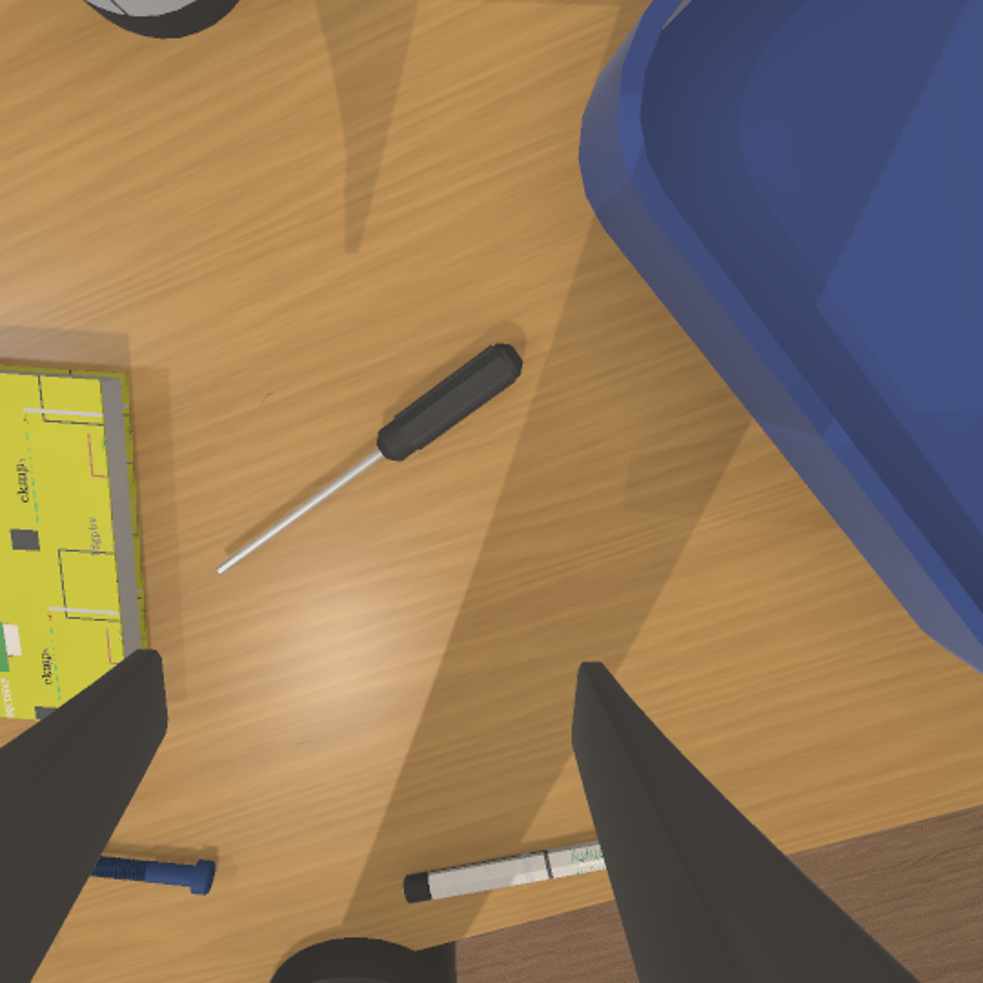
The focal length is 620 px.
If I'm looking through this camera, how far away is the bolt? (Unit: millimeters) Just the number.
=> 258
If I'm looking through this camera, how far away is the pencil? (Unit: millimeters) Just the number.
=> 255
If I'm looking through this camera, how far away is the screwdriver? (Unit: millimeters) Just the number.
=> 196
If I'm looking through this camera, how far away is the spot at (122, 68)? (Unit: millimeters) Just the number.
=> 181
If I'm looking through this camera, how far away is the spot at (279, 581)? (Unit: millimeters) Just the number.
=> 228
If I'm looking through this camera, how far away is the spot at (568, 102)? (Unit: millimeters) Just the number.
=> 181
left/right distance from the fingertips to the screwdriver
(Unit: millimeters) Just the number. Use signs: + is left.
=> -6
